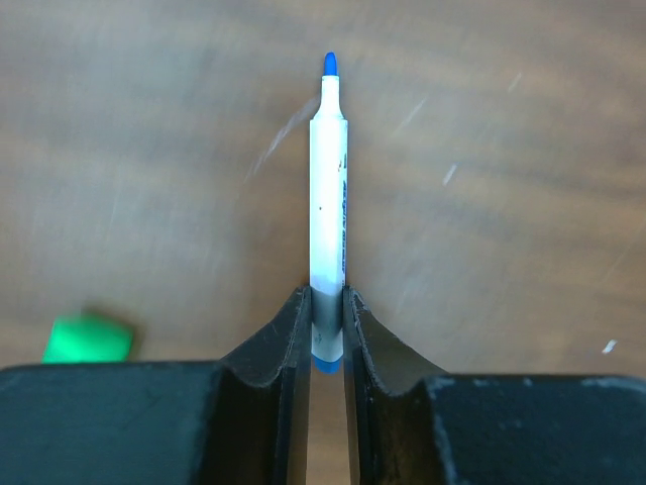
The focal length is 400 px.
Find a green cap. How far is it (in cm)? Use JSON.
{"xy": [86, 337], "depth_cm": 13.6}
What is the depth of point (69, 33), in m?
0.12
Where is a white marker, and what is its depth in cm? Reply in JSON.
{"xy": [328, 125], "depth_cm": 12.6}
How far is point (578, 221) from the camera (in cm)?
15.3
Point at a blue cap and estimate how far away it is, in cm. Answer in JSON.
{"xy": [328, 368], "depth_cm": 14.9}
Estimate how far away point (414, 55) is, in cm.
13.2
